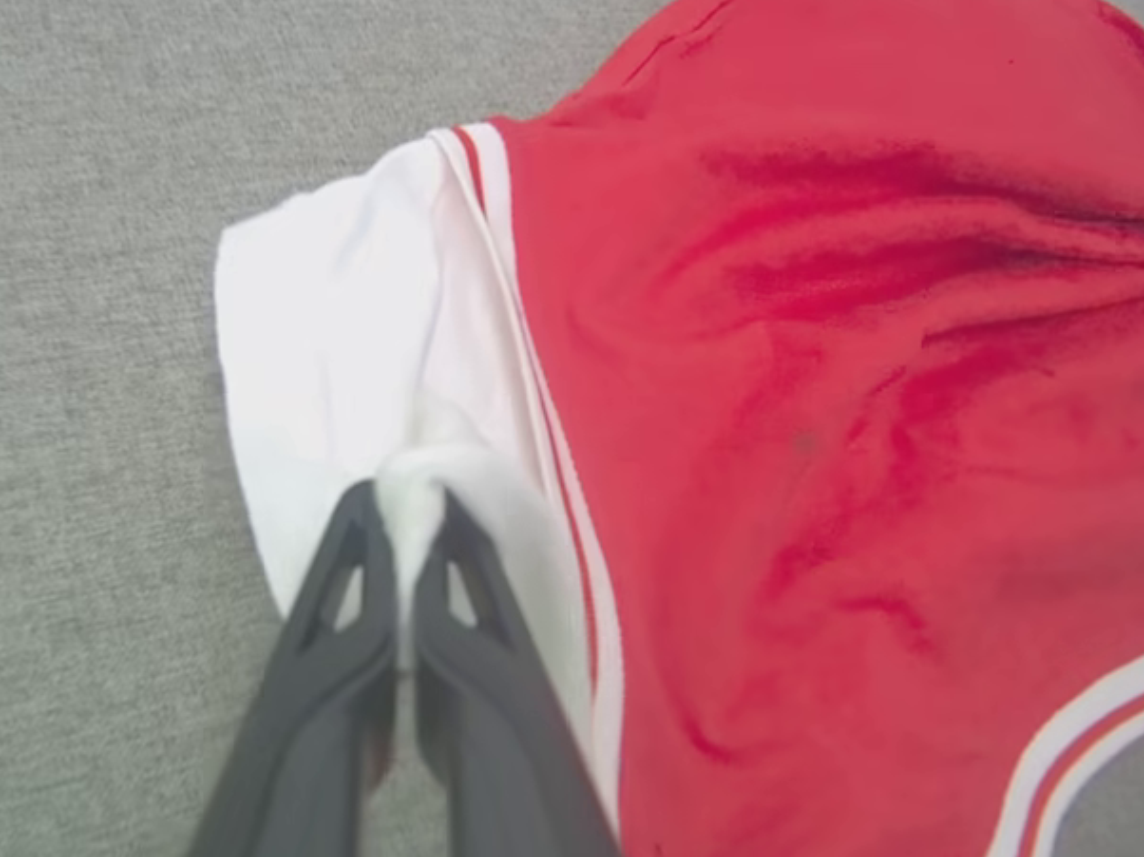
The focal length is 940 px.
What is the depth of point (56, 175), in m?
0.198
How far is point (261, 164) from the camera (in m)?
0.213
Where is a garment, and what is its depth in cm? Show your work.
Pixel: (941, 380)
Edges: (607, 63), (1107, 761)
Span in pixels = √((1107 - 607)² + (761 - 63)²) = 859 px
True span ≈ 21.1 cm
Distance = focal length × true span / span in pixels = 940 × 21.1 / 859 = 23.1 cm
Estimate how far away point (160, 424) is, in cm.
17.7
